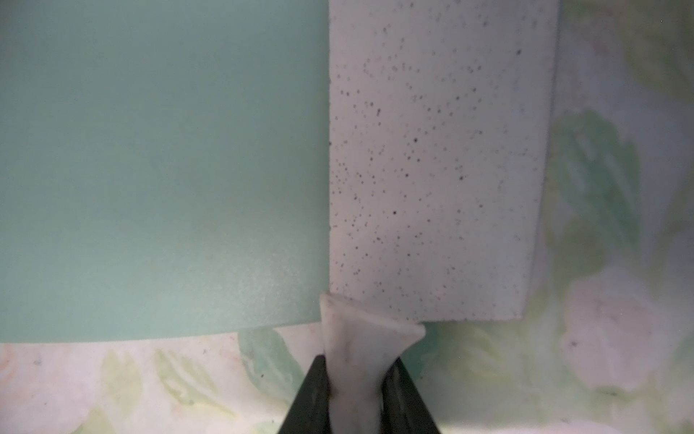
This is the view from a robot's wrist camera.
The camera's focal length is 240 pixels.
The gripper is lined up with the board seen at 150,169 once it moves 0.073 m to the left and 0.065 m up.
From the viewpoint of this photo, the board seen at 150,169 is 0.088 m away.
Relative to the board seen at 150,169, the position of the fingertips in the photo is lower.
